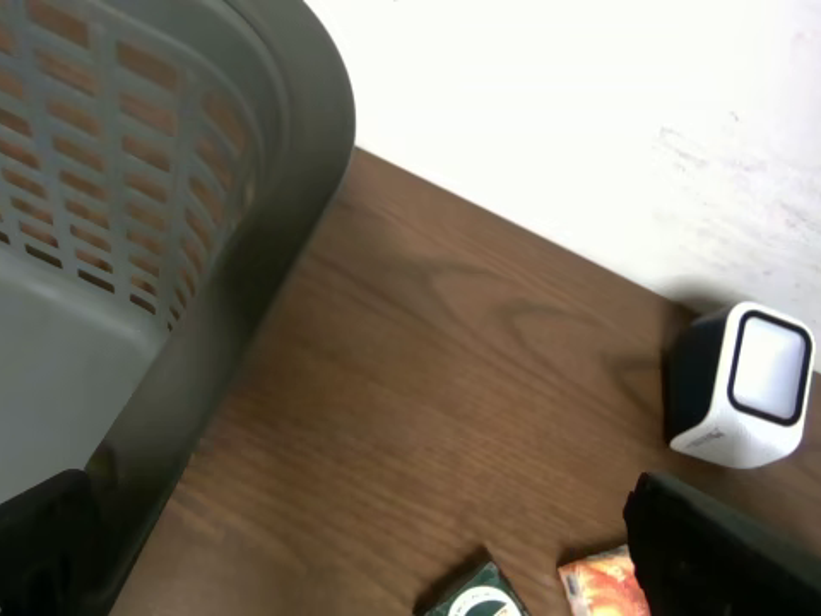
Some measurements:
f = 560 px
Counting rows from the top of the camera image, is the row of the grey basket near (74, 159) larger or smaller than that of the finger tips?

smaller

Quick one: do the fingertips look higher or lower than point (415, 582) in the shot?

higher

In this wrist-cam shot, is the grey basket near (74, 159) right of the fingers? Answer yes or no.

no

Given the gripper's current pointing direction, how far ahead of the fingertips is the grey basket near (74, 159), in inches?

7.6

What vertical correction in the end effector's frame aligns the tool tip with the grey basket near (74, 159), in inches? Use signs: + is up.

0.8

